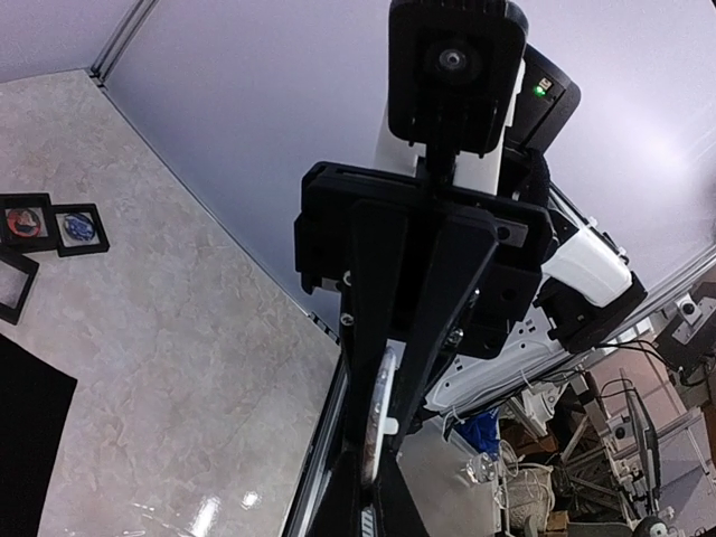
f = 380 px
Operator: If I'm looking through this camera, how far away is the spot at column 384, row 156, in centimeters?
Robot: 15.2 centimeters
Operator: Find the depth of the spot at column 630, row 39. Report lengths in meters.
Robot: 0.435 meters
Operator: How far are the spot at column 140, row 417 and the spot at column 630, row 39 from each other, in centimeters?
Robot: 82.8 centimeters
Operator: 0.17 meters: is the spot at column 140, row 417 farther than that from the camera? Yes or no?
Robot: yes
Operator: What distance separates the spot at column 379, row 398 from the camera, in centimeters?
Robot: 8.8 centimeters
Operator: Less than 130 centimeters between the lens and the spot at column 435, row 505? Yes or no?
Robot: yes
